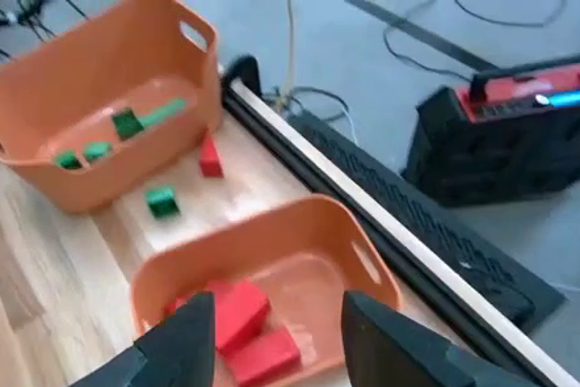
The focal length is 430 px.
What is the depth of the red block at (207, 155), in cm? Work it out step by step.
Actual size ~ 5.2 cm
Opposite edges: (204, 136), (212, 177)
Size in the image = sqrt((212 - 204)**2 + (177 - 136)**2) = 42 px
Distance from the camera = focal length * actual size / size in the image = 430 * 5.2 / 42 = 53.2 cm
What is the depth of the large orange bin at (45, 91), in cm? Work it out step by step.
Actual size ~ 21.1 cm
Opposite edges: (69, 30), (149, 178)
Size in the image = sqrt((149 - 69)**2 + (178 - 30)**2) = 168 px
Distance from the camera = focal length * actual size / size in the image = 430 * 21.1 / 168 = 54.0 cm
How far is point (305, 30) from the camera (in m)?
2.044
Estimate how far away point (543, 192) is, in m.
1.345
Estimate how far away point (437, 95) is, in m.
1.158
